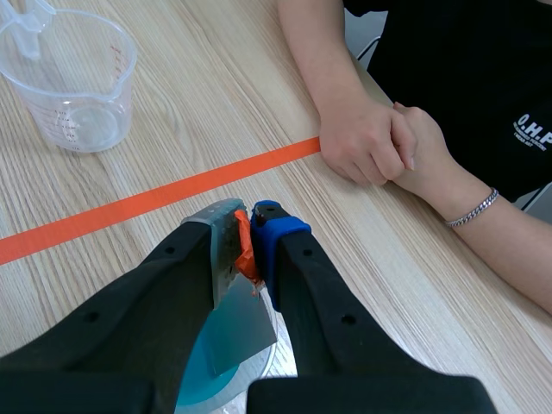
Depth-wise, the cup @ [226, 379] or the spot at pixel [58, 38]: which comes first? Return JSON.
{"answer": "cup @ [226, 379]"}

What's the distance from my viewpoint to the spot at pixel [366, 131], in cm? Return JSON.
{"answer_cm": 34.4}

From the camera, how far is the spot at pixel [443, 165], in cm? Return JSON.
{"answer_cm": 37.7}

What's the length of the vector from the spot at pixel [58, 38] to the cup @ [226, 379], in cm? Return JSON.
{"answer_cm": 30.0}

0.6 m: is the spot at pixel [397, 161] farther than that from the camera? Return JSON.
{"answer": false}

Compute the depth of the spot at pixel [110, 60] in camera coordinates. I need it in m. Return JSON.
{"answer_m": 0.295}

